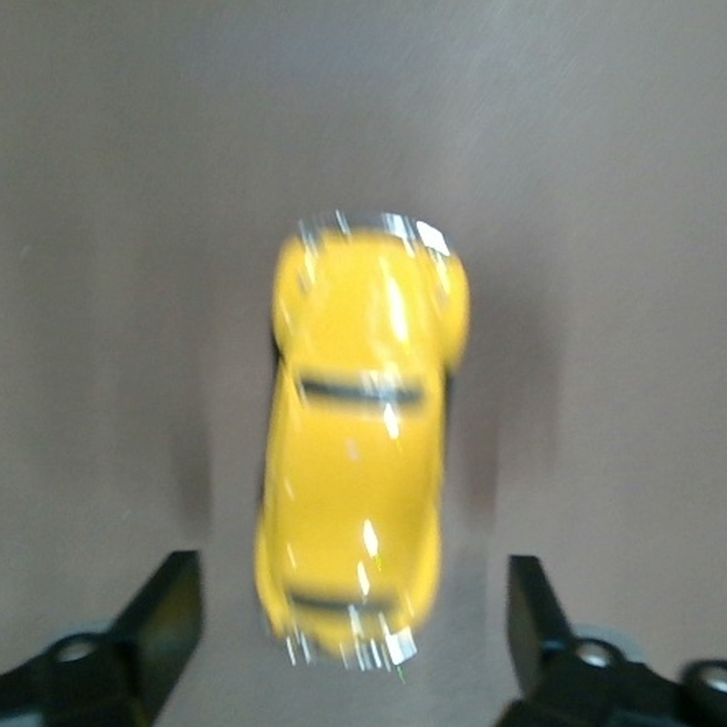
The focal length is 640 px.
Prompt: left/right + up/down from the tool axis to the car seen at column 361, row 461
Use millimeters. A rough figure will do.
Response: right: 2 mm, up: 38 mm

